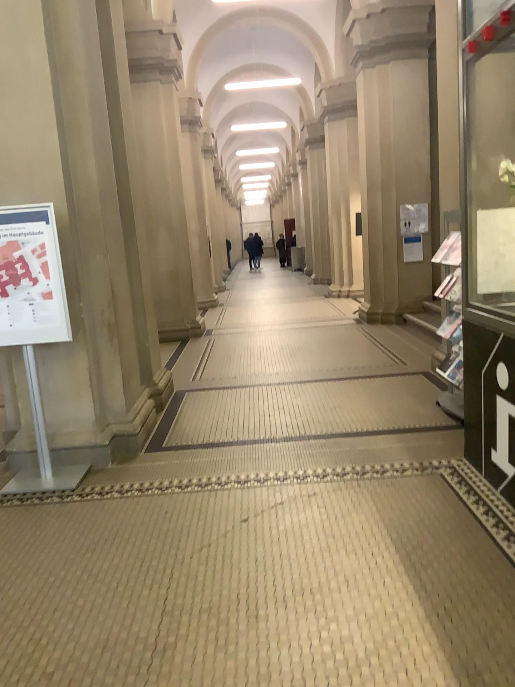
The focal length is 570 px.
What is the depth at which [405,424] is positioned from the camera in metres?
4.40

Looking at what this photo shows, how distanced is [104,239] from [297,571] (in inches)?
104

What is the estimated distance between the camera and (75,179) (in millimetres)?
3879

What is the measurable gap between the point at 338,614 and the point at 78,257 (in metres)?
2.82

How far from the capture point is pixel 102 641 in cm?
222

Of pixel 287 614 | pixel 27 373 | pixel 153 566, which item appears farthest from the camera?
pixel 27 373

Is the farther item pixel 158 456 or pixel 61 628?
pixel 158 456

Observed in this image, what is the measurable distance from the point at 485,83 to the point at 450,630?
3748 mm

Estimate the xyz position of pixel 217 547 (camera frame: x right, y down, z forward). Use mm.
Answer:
(-196, 1061, 2854)

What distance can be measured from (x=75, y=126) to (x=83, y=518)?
8.45 ft

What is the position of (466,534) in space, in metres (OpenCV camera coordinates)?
(1.03, 0.97, 2.79)

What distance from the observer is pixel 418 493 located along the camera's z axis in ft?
10.7

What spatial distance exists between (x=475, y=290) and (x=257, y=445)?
1896 millimetres

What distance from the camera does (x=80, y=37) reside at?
3963 mm

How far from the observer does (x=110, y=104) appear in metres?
4.22

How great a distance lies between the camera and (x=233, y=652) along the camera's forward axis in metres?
2.12

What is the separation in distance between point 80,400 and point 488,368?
2732 millimetres

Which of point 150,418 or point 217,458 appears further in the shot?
point 150,418

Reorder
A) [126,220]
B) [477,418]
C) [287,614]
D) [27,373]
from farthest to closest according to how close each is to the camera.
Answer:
1. [126,220]
2. [27,373]
3. [477,418]
4. [287,614]

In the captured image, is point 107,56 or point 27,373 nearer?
point 27,373

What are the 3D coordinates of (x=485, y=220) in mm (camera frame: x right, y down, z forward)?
(1435, -725, 3561)

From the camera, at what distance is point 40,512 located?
3.39 m

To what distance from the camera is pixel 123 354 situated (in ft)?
14.4
